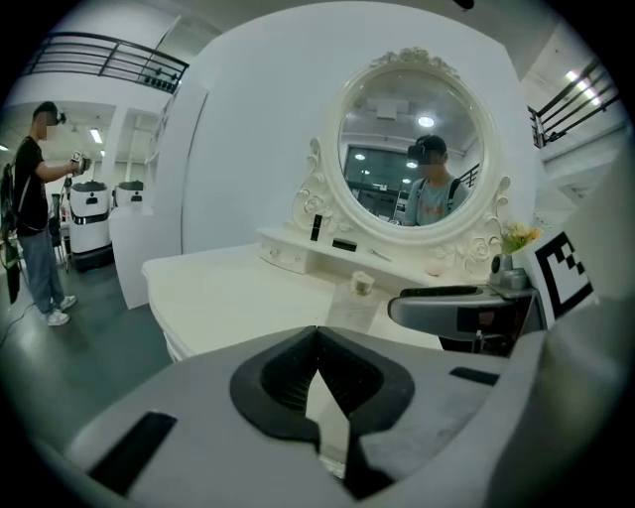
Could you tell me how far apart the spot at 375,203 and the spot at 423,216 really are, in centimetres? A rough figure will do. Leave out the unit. 14
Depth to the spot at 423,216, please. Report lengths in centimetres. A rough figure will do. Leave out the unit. 37
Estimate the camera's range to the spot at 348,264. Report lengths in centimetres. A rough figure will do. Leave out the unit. 44
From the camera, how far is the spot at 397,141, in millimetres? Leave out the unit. 364
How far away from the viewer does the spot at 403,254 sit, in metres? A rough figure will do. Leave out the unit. 0.37
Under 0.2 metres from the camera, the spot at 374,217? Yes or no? No.
